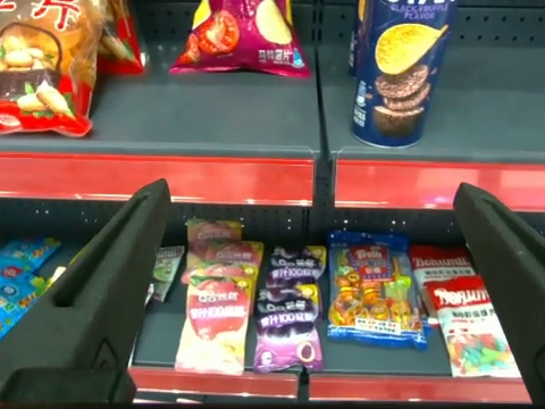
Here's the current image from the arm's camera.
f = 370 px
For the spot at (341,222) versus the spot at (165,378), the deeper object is the spot at (341,222).
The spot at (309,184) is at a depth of 0.316 metres.
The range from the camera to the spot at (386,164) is 0.306 metres.
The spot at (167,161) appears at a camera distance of 0.321 metres.
